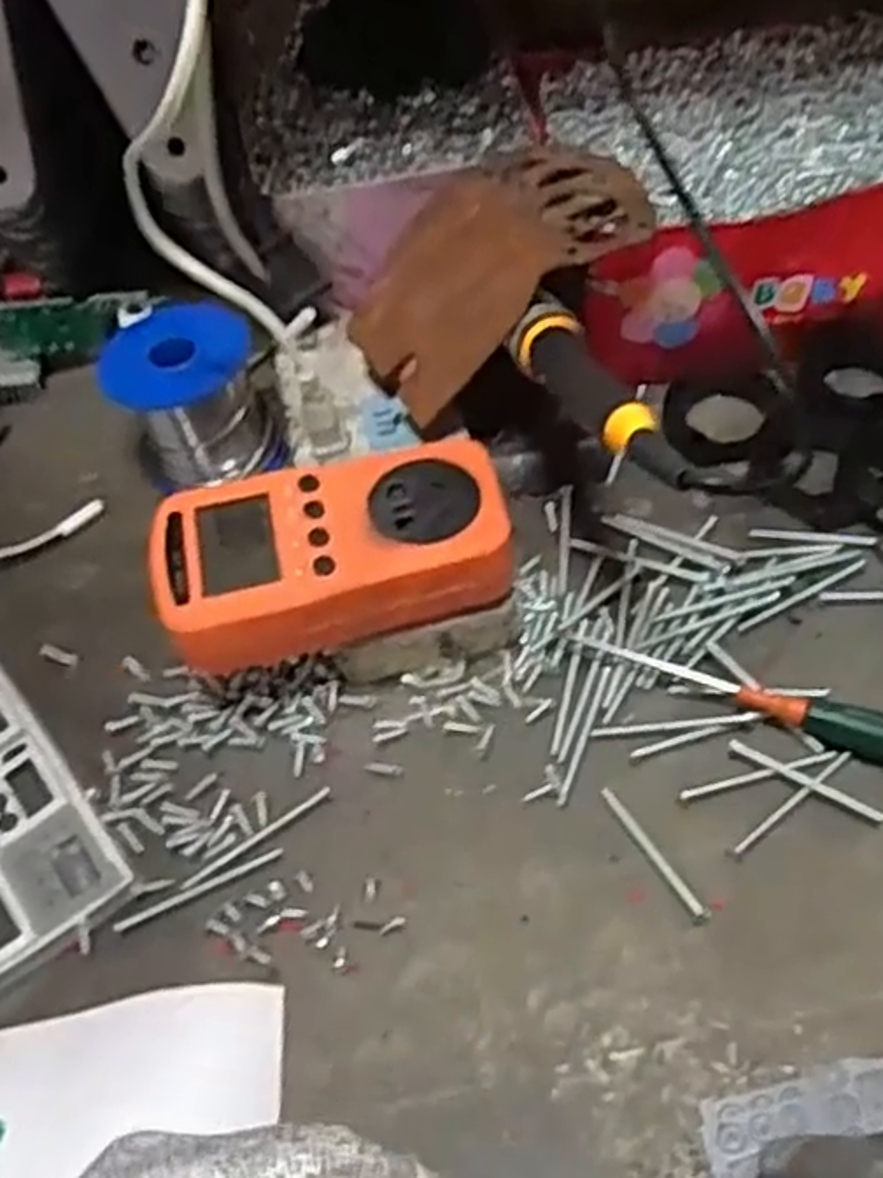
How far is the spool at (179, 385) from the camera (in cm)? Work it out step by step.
Edges: (154, 304), (218, 481)
True size ≈ 8.5 cm
Apparent size = √((218 - 154)² + (481 - 304)²) = 188 px
Focal length ≈ 1060 px
Distance from the camera = focal length · true size / apparent size = 1060 · 8.5 / 188 = 47.9 cm
